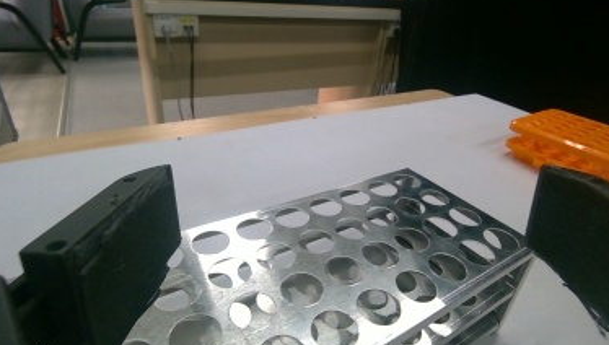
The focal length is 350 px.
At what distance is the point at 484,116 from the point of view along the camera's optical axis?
60.4 cm

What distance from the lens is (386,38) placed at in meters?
1.826

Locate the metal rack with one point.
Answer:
(352, 261)

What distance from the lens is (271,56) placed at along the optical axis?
5.449ft

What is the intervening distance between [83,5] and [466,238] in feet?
13.697

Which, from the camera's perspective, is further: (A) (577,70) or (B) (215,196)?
(A) (577,70)

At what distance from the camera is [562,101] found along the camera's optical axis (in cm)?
108.7

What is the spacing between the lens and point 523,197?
1.232ft

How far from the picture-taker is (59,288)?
0.182 feet

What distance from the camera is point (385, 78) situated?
193.2cm

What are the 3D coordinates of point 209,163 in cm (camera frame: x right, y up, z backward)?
(-10.5, 1.0, -39.3)

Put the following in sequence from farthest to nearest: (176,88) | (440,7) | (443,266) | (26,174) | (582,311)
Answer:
(176,88), (440,7), (26,174), (582,311), (443,266)

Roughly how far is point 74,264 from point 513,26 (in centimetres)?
147.0

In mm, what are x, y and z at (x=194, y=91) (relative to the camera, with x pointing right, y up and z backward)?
(-493, 363, -1591)

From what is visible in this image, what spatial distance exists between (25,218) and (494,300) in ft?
1.143

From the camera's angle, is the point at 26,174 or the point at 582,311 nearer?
the point at 582,311

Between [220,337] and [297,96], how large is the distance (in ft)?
8.291

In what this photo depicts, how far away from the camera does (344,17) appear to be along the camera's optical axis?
5.582 ft

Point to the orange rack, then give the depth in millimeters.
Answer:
(588, 142), 401 millimeters
